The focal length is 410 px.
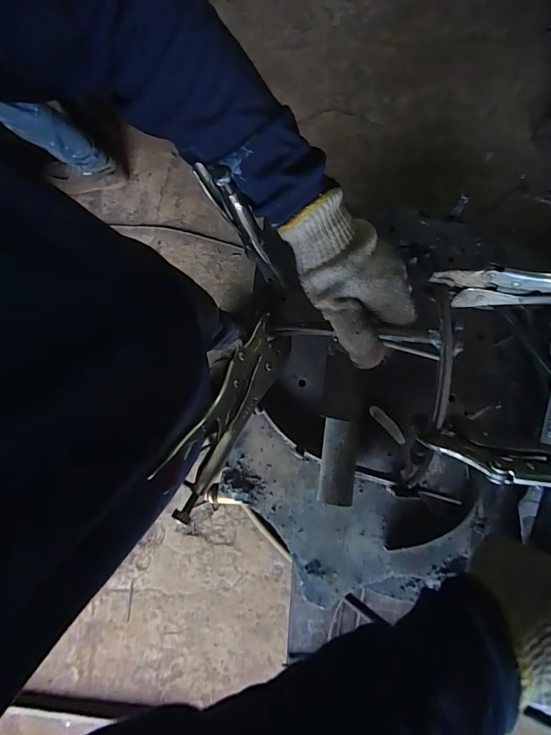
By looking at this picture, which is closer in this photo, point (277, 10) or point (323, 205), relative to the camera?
point (323, 205)

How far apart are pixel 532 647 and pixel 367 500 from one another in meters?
0.165

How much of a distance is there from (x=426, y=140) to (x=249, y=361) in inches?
57.15

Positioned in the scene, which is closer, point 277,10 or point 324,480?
point 324,480

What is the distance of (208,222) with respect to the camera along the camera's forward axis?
4.550 ft

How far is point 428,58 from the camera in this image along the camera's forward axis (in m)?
1.459

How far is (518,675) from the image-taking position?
276 millimetres

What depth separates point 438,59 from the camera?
4.773 feet

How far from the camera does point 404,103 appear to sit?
1.351 meters

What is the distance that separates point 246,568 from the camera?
124.7cm

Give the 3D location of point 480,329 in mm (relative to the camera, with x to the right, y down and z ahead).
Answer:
(234, -45, 446)

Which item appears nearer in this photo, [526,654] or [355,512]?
[526,654]

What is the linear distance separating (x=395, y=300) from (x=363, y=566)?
0.861ft

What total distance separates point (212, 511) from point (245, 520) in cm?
10.2

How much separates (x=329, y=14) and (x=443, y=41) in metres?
0.498

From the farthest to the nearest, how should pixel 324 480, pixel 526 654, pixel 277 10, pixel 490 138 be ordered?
pixel 277 10 → pixel 490 138 → pixel 324 480 → pixel 526 654

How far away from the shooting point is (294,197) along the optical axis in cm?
28.5

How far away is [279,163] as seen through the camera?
10.73 inches

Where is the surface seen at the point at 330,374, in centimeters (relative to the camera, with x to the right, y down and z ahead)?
(6.2, 0.3, 45.1)

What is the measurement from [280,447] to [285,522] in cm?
6.9

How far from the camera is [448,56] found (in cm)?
145.1

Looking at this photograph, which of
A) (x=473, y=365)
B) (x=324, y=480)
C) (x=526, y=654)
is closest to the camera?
(x=526, y=654)

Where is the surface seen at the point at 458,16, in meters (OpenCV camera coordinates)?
(0.765, -1.468, 1.419)
